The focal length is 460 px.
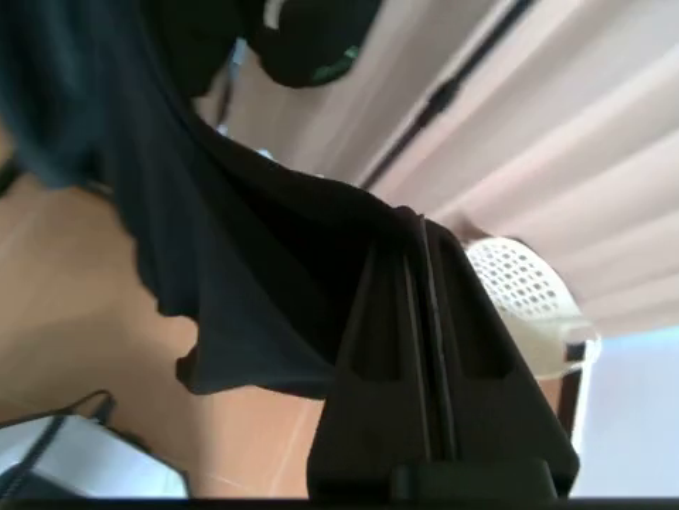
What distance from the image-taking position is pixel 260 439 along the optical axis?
1.228m

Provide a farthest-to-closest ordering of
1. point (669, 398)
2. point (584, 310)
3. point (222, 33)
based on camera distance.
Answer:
point (584, 310)
point (669, 398)
point (222, 33)

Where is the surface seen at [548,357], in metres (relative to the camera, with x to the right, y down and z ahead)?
(0.596, 0.292, 1.272)

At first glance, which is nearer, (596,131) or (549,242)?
(596,131)

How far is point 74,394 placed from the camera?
1.125m

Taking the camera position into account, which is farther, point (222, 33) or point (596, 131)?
point (596, 131)

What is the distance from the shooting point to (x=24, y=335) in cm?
113.1

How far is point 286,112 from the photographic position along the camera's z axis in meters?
1.220

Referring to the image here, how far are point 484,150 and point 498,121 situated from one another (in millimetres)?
80

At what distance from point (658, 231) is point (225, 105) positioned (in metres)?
1.078

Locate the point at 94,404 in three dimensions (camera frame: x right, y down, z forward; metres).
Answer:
(-0.483, 0.296, 0.953)

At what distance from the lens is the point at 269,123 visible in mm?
1295

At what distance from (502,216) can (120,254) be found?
1.003 metres

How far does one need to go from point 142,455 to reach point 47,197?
2.375 feet

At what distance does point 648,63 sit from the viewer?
2.230 feet

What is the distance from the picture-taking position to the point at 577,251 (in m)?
1.192

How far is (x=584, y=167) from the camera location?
0.933m

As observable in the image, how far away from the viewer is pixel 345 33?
31.16 inches

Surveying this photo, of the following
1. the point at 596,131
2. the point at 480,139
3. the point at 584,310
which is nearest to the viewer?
the point at 596,131

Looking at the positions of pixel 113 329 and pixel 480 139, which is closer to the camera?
pixel 480 139

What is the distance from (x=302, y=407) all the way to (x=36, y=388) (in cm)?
62.3

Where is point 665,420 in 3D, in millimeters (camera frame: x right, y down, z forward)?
(882, 447, 1173)

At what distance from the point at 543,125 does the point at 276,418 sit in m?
0.971
